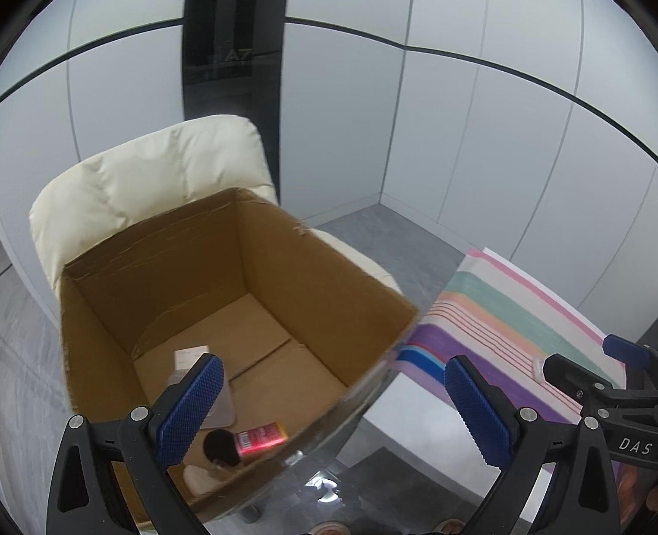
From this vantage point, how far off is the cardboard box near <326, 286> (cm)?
29.4 centimeters
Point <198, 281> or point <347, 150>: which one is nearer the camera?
Point <198, 281>
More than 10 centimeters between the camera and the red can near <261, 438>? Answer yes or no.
Yes
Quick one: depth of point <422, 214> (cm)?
148.9 centimeters
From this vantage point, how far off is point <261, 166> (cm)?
51.2 centimeters
